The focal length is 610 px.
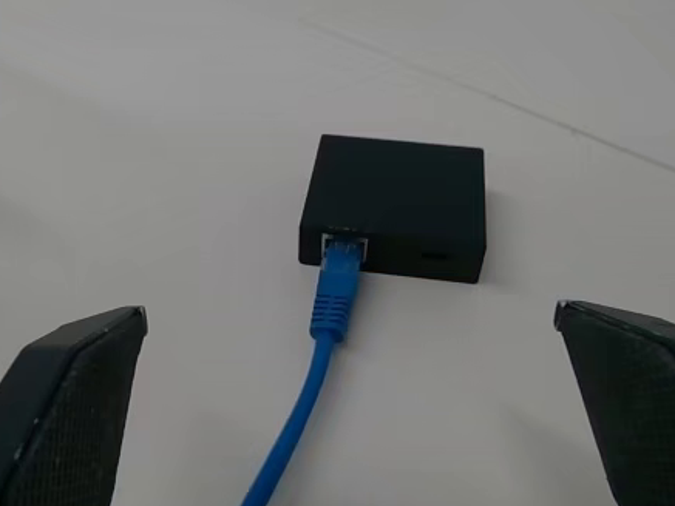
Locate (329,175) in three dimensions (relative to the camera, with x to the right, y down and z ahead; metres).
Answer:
(-0.003, -0.024, 0.193)

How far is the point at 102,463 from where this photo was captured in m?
0.08

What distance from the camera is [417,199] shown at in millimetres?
186

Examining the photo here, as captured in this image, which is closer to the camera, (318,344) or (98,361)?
(98,361)

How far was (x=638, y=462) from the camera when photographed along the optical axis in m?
0.08

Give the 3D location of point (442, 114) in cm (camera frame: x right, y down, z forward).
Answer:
(4.1, -5.4, 24.5)

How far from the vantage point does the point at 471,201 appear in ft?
0.61

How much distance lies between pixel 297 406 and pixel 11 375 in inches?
3.43

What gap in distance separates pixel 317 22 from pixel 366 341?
0.19 meters

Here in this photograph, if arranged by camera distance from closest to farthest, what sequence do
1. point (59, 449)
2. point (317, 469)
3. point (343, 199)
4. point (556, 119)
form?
point (59, 449) → point (317, 469) → point (343, 199) → point (556, 119)

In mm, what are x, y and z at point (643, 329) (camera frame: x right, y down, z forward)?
(40, 10, 83)

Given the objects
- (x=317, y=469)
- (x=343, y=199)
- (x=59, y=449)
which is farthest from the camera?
(x=343, y=199)

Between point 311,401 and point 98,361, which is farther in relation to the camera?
point 311,401

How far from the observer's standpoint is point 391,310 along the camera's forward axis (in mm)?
178

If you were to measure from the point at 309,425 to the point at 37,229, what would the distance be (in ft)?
0.39

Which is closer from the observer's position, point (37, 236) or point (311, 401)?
point (311, 401)

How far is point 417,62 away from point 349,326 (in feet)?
0.48

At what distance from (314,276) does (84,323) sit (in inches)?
4.02

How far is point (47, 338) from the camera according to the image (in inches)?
3.08

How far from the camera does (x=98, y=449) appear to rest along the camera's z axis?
0.07 m

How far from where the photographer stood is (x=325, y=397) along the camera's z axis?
0.16m

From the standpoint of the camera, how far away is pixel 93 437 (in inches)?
2.91
